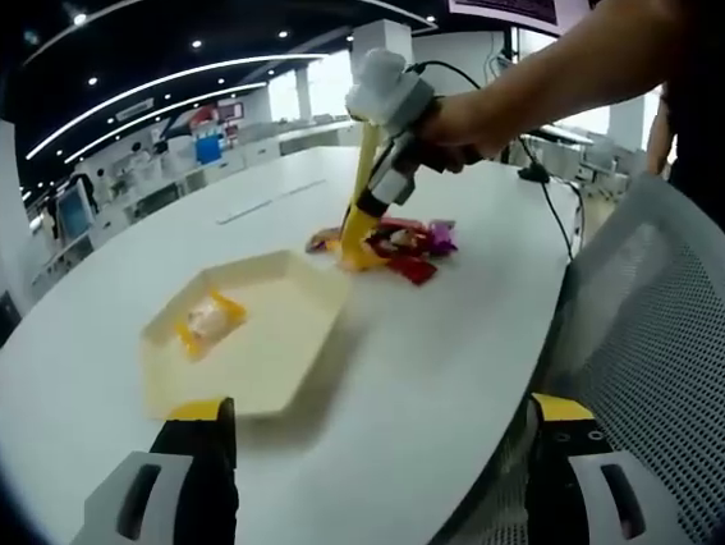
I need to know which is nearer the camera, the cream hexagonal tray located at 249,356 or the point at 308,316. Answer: The cream hexagonal tray located at 249,356.
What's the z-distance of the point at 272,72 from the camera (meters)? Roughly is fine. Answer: ~4.77 meters.
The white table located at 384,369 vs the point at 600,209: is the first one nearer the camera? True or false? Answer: True.
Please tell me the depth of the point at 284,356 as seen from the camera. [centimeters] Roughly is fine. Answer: ~21 centimeters.
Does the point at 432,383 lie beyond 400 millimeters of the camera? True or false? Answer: False.
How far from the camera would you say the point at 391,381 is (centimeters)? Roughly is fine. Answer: ~19 centimeters.
